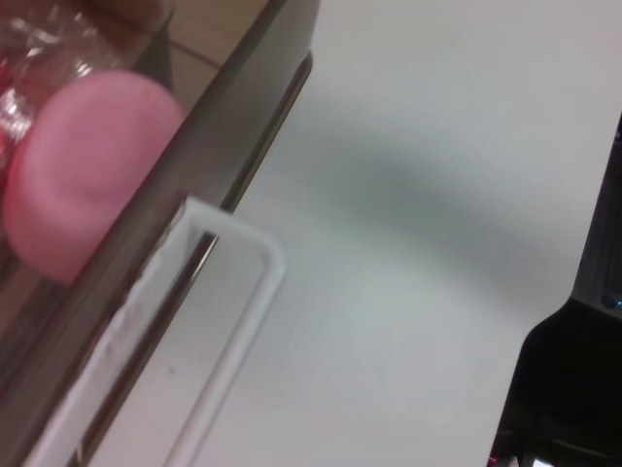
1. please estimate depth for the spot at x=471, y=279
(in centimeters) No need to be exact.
42 centimeters
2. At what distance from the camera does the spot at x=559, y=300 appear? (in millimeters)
422 millimeters
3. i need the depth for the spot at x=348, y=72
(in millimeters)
455 millimeters
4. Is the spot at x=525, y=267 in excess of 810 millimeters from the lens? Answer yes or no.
No
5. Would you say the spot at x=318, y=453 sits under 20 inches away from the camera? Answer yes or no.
Yes
